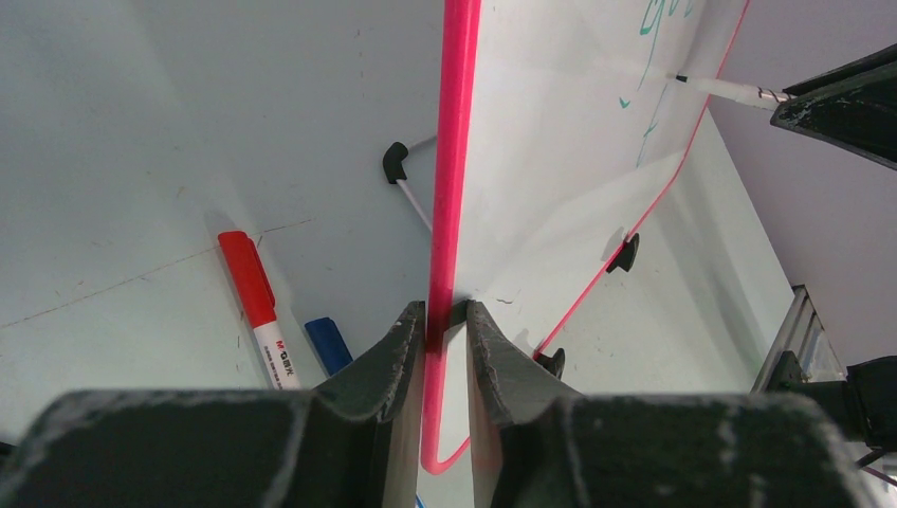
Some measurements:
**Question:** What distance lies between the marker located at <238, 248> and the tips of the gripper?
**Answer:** About 100 mm.

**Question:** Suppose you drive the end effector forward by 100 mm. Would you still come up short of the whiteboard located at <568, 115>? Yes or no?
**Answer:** No.

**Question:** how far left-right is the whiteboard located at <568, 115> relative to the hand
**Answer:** 41 mm right.

